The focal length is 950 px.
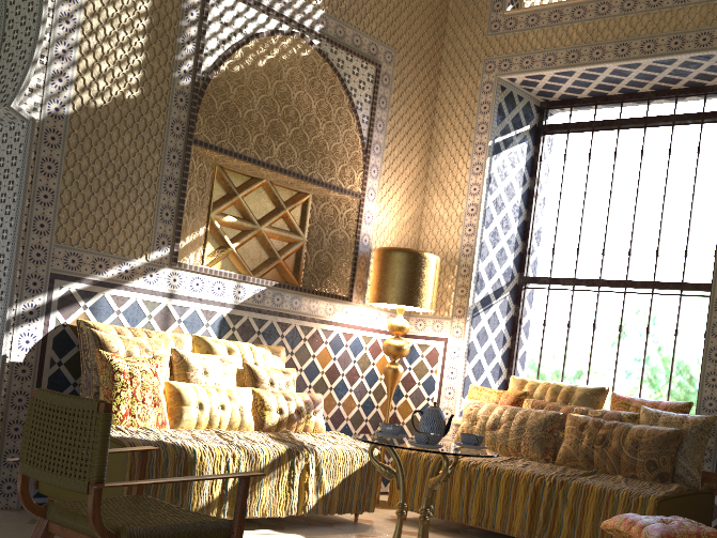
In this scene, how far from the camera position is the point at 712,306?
8.90 metres

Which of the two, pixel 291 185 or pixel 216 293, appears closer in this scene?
pixel 216 293

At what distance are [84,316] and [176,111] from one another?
2.05 metres

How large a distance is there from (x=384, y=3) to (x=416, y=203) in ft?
7.38

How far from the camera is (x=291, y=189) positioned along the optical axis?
405 inches

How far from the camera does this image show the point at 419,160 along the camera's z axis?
1140 centimetres

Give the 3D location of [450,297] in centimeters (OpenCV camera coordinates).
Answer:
(107, 34, 1100)

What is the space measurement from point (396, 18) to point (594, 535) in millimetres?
6192

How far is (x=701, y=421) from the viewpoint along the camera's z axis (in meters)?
8.34

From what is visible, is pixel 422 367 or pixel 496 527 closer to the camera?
pixel 496 527

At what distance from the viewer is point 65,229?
801cm

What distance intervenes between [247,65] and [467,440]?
174 inches

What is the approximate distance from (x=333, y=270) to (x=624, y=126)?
375 cm

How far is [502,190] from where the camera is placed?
11218 mm

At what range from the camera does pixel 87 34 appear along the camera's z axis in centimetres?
815

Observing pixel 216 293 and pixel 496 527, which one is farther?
pixel 216 293

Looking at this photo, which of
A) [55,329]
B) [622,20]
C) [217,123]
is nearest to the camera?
[55,329]

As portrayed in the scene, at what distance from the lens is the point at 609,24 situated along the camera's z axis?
33.4ft

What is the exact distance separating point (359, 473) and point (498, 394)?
192 centimetres

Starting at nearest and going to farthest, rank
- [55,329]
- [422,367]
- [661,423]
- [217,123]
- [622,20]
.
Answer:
[55,329]
[661,423]
[217,123]
[622,20]
[422,367]

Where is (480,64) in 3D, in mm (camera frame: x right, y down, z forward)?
(1422, -2357, 11246)

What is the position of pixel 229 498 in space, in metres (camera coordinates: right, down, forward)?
(-1.05, 1.86, 7.60)

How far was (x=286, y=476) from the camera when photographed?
8.05 metres
